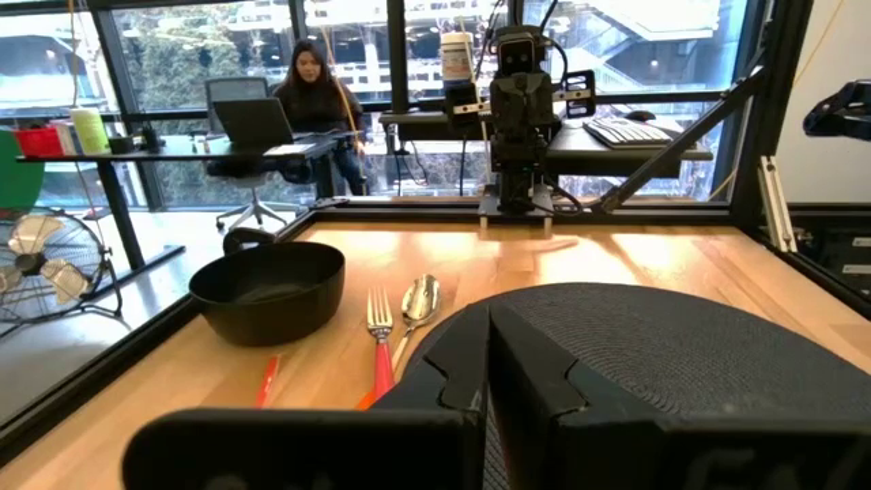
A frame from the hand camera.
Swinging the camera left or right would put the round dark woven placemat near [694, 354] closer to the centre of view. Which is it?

right

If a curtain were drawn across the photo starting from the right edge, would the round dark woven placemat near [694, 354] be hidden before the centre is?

yes

